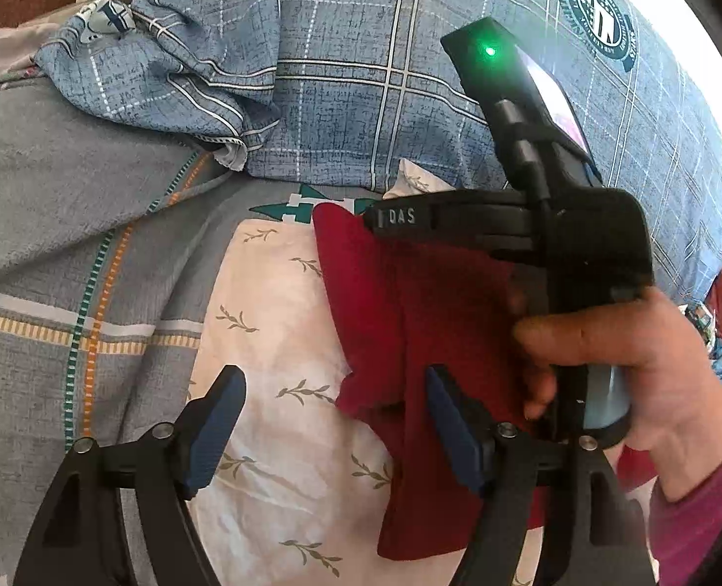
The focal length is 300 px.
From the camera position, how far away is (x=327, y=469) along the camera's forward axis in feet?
0.37

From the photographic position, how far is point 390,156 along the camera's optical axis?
262 millimetres

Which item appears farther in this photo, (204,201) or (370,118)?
(370,118)

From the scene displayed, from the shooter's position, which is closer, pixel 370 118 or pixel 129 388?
pixel 129 388

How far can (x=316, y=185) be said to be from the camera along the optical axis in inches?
10.58

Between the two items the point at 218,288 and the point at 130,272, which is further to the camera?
the point at 218,288

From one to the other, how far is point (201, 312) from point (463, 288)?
5.54 inches

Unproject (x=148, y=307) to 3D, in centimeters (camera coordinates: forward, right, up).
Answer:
(13.2, -11.1, -0.8)

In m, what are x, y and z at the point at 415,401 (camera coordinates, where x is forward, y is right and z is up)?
(0.114, 0.022, -0.043)

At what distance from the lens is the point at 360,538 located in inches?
3.75

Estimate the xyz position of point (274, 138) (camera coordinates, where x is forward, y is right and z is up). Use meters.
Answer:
(0.243, -0.077, 0.141)

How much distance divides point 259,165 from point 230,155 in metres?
0.05

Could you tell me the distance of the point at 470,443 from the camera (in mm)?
73

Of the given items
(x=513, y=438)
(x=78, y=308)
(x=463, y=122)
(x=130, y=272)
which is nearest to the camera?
(x=513, y=438)

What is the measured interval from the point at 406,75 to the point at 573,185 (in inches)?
8.26

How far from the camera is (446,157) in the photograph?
25.6 cm

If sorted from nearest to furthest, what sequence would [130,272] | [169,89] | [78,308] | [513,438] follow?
[513,438]
[78,308]
[130,272]
[169,89]

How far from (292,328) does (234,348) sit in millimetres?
32

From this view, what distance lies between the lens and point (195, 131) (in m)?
0.17

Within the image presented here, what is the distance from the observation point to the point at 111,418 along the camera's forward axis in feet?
0.32

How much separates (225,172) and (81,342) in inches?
6.91

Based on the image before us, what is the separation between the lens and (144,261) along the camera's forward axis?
136 mm

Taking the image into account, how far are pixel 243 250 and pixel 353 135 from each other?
0.489ft
